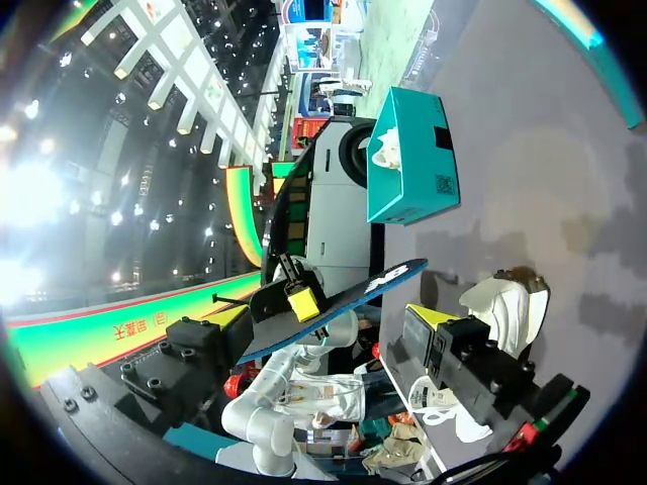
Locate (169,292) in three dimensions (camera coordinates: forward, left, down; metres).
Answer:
(4.718, 4.546, 1.713)

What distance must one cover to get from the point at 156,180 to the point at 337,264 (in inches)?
208.70

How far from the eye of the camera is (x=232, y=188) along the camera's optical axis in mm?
6578

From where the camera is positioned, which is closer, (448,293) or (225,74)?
(448,293)

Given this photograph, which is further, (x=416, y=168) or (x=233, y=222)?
(x=233, y=222)

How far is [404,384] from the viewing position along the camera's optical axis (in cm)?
57.0

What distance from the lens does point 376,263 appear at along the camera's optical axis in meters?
2.729

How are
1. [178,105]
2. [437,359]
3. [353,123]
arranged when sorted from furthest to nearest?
1. [178,105]
2. [353,123]
3. [437,359]

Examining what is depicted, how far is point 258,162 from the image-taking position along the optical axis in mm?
7319

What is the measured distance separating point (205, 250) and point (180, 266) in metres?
1.151

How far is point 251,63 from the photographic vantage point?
6.305 m

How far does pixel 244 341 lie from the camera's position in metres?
0.096

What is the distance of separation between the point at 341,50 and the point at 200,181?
6102 mm

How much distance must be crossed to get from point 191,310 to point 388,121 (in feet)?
22.616

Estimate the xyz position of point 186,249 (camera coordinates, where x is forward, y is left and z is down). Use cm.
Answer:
(552.5, 434.3, 50.3)

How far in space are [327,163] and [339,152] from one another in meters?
0.243

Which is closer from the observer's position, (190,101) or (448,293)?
(448,293)

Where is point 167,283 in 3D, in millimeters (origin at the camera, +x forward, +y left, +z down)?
(4728, 4595, 1450)

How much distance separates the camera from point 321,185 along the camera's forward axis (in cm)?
278.9

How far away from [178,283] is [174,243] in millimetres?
1215

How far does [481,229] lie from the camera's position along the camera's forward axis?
0.323 metres

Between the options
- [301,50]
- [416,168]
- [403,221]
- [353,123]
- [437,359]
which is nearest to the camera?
[437,359]

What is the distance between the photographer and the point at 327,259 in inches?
106.53
